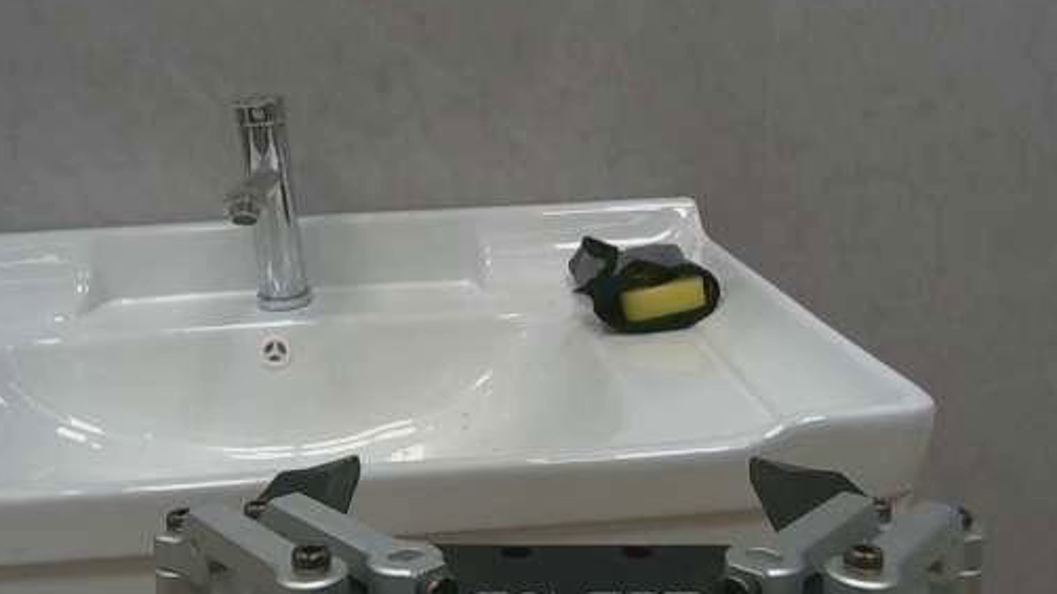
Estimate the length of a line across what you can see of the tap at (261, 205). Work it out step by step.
Real size ≈ 19.1 cm
Endpoints: (246, 100), (277, 311)
Size in pixels = √((277 - 246)² + (311 - 100)²) = 213 px
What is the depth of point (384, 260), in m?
0.805
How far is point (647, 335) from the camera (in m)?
0.646
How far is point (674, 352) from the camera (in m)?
0.613
